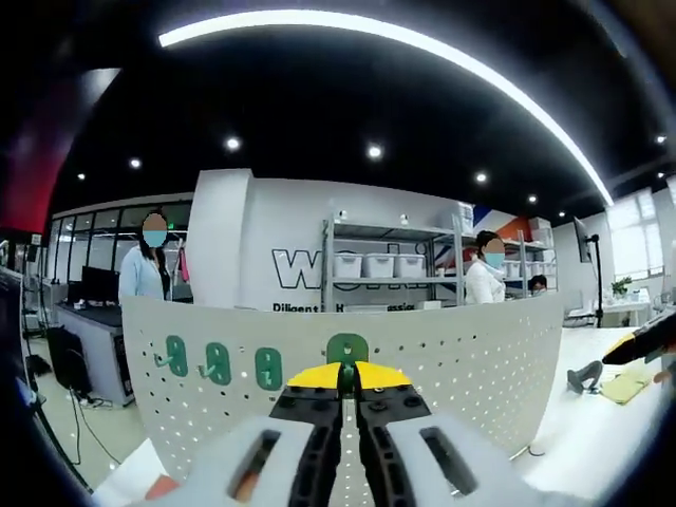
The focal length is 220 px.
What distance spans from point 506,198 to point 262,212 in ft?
13.979

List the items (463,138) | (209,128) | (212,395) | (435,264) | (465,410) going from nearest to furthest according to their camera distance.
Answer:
(212,395), (465,410), (209,128), (463,138), (435,264)

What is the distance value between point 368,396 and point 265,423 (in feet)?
0.124

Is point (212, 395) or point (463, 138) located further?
point (463, 138)

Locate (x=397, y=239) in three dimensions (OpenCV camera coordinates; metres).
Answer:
(0.691, -0.246, 2.818)

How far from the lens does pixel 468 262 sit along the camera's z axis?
2.927 m

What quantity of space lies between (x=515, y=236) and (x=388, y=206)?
112.84 inches

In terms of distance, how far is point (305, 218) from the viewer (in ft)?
8.974

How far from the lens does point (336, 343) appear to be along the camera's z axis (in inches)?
5.00

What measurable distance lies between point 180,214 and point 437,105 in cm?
386.4

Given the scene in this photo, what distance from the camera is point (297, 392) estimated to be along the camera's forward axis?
2.86 inches

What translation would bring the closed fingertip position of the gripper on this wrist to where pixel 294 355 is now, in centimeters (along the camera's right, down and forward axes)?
(-4.3, 3.9, 6.4)

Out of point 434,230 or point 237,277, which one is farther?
point 434,230

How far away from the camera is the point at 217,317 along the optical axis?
0.588 ft

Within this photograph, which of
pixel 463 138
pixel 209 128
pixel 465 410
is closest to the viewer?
pixel 465 410

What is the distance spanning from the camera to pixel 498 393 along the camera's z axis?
0.222 m

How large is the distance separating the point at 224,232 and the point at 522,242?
4.139 metres

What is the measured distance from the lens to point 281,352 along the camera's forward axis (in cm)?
18.6

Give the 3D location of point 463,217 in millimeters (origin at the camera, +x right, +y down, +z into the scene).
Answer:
(1545, -535, 2573)

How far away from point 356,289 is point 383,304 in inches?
15.80

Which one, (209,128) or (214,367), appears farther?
(209,128)

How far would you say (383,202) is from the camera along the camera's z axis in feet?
9.817

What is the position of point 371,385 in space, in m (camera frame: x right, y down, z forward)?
(0.011, 0.051, 0.079)

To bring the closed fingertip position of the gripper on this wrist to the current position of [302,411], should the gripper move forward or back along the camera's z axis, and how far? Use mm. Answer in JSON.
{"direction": "back", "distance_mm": 65}

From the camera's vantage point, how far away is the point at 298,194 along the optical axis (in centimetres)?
276.5

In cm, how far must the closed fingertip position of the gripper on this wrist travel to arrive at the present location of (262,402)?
12.9

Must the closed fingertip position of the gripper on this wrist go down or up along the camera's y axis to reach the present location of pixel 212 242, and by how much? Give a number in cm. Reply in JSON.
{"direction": "up", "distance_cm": 22.9}
